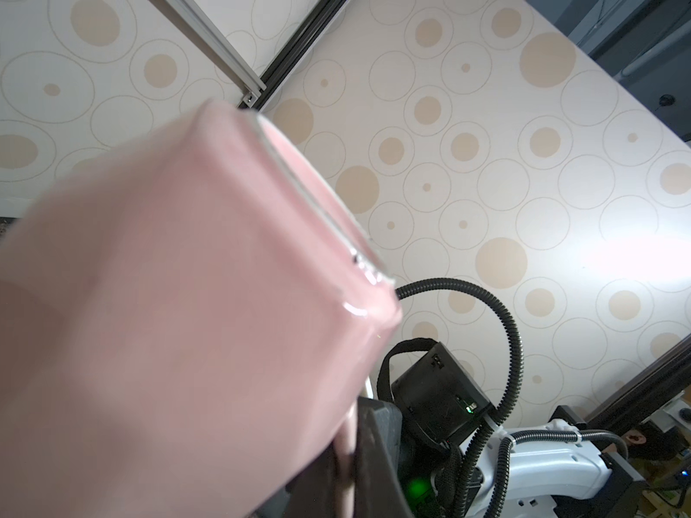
[request] Quick one: the spot at column 461, row 121 nearer the lens than the spot at column 336, row 462? Write 1 for yes and 0 for no.
[reply] 0
[request] distance camera the spot at column 565, row 237
I need it in inches.
[reply] roughly 24.0 in
[request] The spot at column 673, row 216 is how far from the spot at column 193, row 82 in inches?
[reply] roughly 38.1 in
[request] I need to know: is the spot at column 673, row 216 nearer the camera than the spot at column 137, row 83 is? Write 1 for yes and 0 for no.
[reply] 0
[request] In this picture, how far from the camera is the spot at column 193, row 82 in inches?
[reply] roughly 22.2 in
[request] Please tell me the depth of the spot at column 593, row 326 as seen from the camera. I need it in inches.
[reply] roughly 23.9 in
[request] Let me check the distance from the spot at column 137, row 83 to the spot at column 593, row 326. I need it in inches.
[reply] roughly 38.2 in
